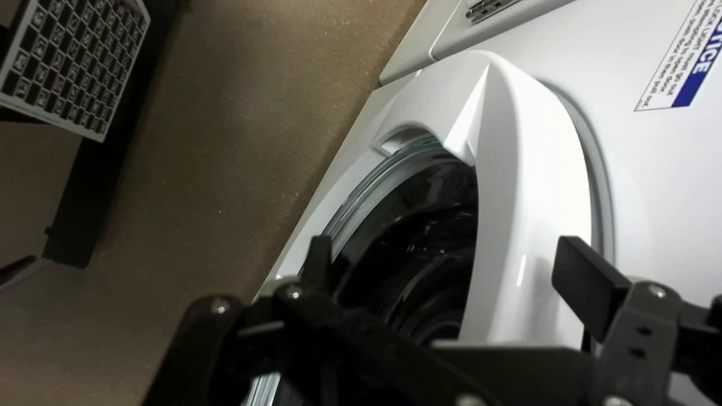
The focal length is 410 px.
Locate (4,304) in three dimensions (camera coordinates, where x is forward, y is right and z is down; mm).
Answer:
(777, -673, 186)

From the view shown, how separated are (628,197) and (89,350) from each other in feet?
3.206

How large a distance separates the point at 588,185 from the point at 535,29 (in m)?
0.219

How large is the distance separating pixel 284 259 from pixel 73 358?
1.928 ft

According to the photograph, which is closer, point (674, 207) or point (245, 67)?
point (674, 207)

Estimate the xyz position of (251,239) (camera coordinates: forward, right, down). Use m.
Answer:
(0.891, -0.243, 0.074)

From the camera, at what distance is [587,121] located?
0.241 m

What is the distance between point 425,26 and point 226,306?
29.47 inches

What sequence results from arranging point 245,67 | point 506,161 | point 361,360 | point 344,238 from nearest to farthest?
point 361,360, point 506,161, point 344,238, point 245,67

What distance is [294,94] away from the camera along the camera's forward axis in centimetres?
86.9

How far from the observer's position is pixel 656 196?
7.08 inches

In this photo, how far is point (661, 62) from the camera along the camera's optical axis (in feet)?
0.707

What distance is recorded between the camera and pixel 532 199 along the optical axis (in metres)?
0.186

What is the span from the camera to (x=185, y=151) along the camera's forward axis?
2.708ft

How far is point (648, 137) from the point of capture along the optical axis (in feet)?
0.652

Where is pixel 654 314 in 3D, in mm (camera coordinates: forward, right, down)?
(108, 75, 28)

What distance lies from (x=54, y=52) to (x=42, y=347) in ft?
2.240

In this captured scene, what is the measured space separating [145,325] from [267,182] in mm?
386

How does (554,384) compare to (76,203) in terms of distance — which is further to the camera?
(76,203)

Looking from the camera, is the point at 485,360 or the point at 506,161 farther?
the point at 506,161

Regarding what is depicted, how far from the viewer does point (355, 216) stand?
0.533 m

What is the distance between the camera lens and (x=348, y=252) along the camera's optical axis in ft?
1.741

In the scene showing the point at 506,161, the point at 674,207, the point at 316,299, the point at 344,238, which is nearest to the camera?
the point at 316,299
